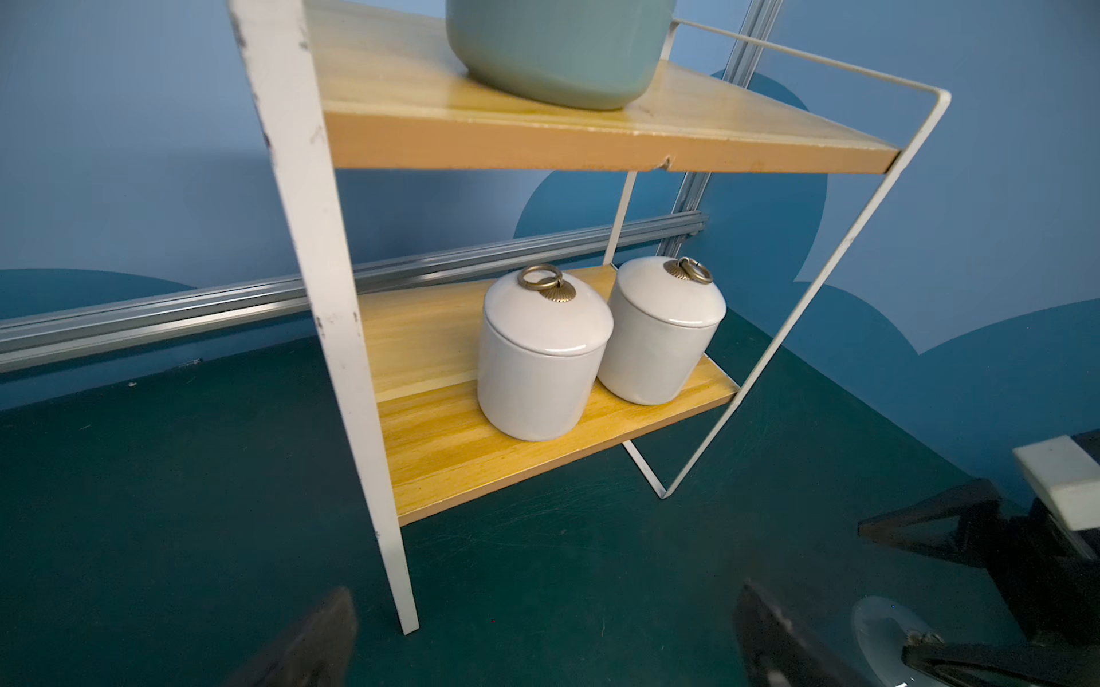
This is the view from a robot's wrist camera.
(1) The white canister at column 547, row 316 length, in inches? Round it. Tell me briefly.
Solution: Maybe 4 in.
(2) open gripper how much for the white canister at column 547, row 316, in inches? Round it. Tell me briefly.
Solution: Around 3 in across.
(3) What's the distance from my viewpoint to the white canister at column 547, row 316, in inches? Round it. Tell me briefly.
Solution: Somewhere near 8 in.
